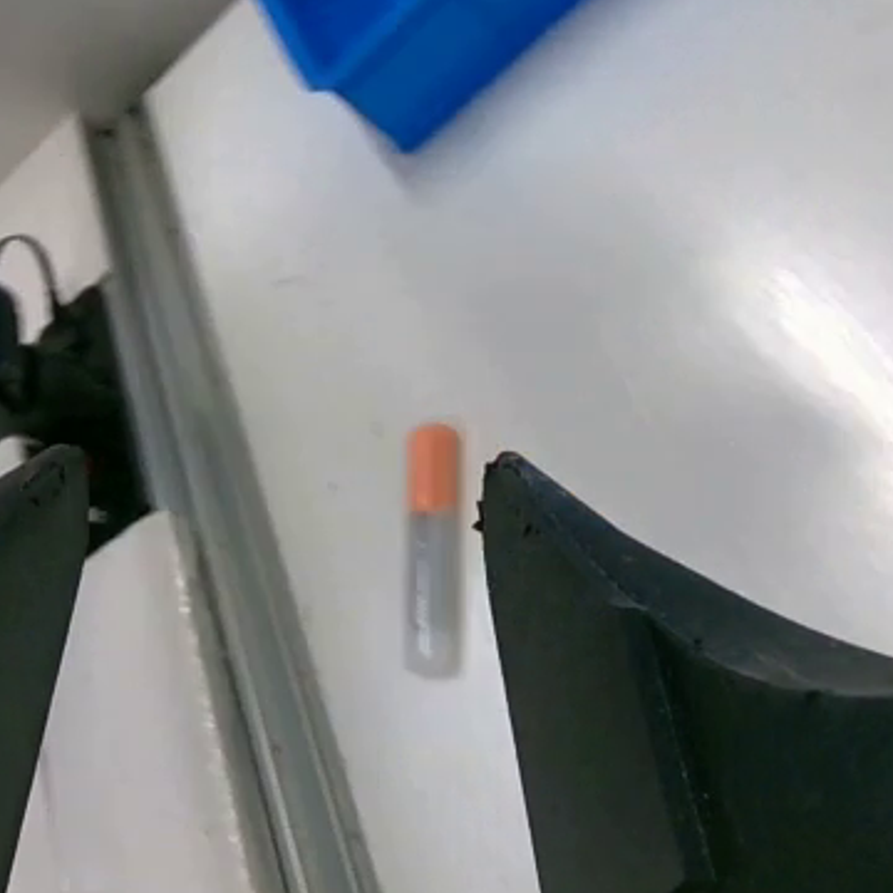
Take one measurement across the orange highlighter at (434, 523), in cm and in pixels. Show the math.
Real span: about 11.7 cm
Edge pixels: (434, 425), (434, 675)
Span in the image = 675 - 425 = 250 px
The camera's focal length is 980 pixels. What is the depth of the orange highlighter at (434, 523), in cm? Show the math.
Distance from the camera = focal length * real span / span in the image = 980 * 11.7 / 250 = 45.9 cm
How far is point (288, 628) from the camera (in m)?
0.512
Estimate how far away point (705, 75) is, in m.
0.462
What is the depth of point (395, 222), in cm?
55.9
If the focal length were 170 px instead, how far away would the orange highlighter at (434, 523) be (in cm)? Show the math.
Distance from the camera = focal length * real span / span in the image = 170 * 11.7 / 250 = 8.0 cm
